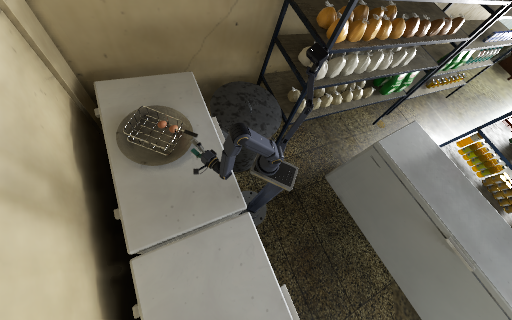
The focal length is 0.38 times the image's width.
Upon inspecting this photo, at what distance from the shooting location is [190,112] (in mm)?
1357

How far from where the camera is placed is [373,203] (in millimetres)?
1944

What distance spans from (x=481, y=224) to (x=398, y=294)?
1.031 meters

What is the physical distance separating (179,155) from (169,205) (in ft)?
0.926

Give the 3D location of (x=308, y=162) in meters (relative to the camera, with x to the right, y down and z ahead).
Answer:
(0.634, 0.030, 2.475)

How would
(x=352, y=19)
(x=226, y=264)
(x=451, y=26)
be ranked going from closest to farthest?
(x=226, y=264)
(x=352, y=19)
(x=451, y=26)

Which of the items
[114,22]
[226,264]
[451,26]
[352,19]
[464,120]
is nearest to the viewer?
[226,264]

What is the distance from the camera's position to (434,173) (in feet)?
5.532

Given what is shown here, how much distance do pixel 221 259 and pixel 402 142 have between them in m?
1.724

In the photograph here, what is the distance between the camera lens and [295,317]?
3.362ft

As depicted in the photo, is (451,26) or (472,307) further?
(451,26)

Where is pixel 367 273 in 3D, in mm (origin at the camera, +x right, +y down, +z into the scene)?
(1130, 1150, 2075)

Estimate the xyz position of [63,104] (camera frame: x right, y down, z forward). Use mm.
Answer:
(-1054, -304, 1122)

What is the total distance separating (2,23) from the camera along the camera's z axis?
2.605 ft

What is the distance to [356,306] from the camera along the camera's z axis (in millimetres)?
1916

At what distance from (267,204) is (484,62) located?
4.089 meters

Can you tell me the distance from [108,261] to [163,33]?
1413 millimetres

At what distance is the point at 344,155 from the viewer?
104.84 inches

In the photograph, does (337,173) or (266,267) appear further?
(337,173)

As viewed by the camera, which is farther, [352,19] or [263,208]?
[263,208]

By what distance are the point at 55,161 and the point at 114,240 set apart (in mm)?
625

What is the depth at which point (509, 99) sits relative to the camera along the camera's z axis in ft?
14.865

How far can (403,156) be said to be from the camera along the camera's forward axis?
5.514ft
